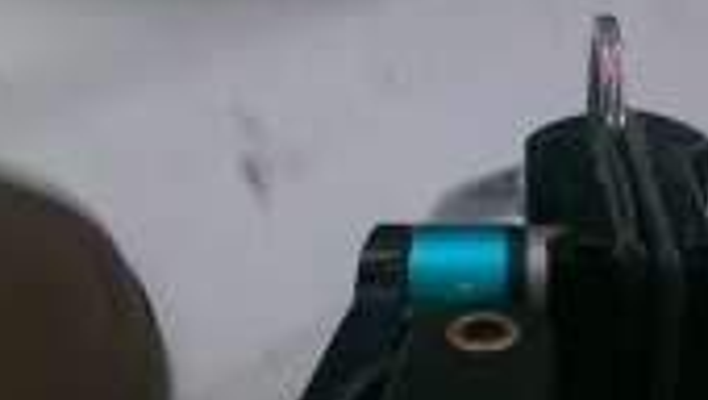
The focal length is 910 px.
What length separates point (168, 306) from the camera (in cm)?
17.8

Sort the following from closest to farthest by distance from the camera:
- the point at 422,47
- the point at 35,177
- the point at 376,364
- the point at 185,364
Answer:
1. the point at 376,364
2. the point at 185,364
3. the point at 35,177
4. the point at 422,47

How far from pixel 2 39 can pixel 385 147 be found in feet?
0.290

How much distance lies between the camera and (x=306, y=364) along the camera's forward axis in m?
0.171

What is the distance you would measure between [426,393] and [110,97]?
0.512 feet

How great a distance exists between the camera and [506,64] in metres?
0.219

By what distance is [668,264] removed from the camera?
0.080 meters

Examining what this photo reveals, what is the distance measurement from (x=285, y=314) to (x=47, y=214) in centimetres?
4.6

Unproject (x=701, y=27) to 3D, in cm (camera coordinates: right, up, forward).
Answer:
(9.3, 4.7, 23.1)

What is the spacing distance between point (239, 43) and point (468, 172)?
63 mm

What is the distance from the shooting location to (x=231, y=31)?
222 mm

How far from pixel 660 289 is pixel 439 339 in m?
0.022

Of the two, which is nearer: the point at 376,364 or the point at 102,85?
the point at 376,364

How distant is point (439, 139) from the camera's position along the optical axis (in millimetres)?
204

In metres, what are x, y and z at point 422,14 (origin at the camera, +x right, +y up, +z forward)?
(0.018, 0.047, 0.229)

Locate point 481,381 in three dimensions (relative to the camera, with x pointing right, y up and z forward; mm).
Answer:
(10, -14, 69)

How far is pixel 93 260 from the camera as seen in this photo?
0.150 m

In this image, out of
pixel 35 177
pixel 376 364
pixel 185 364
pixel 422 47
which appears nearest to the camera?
pixel 376 364

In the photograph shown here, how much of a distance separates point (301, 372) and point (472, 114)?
74 millimetres

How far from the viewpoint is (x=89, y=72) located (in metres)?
0.213

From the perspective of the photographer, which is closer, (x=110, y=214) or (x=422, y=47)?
(x=110, y=214)

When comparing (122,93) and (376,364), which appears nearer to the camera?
(376,364)

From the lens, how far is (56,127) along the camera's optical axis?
203mm
